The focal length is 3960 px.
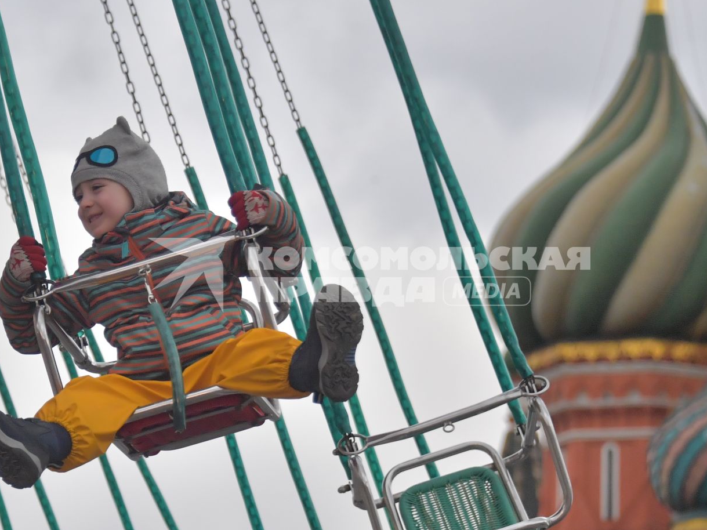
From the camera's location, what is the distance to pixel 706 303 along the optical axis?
50.0 metres

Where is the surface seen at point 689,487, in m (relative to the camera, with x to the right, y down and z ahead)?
(3.84, 2.55, 45.35)

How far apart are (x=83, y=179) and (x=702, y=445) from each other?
33.4 meters

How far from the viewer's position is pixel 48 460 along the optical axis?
11205 millimetres

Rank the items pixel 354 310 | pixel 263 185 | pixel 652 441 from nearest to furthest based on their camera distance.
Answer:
pixel 354 310 → pixel 263 185 → pixel 652 441

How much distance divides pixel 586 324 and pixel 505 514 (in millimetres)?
38190

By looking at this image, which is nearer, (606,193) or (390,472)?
(390,472)

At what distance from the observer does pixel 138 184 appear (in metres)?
12.4

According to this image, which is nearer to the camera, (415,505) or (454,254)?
(415,505)

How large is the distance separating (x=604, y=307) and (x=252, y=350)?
38.6 metres

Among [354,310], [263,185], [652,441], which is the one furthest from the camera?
[652,441]

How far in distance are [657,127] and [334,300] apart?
42370mm

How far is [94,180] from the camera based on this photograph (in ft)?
40.6

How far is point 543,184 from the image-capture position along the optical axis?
52744mm

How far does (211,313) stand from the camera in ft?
39.6

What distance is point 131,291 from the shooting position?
12057 mm

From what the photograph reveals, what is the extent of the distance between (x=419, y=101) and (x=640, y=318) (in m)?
35.0

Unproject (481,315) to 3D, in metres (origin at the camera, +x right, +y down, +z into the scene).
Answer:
(0.46, 0.18, 14.15)

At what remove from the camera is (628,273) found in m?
49.9

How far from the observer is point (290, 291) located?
54.8 ft

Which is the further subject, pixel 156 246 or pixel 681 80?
pixel 681 80

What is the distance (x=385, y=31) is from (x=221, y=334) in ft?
11.8

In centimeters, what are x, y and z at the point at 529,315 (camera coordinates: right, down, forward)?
(228, 66, 5118)
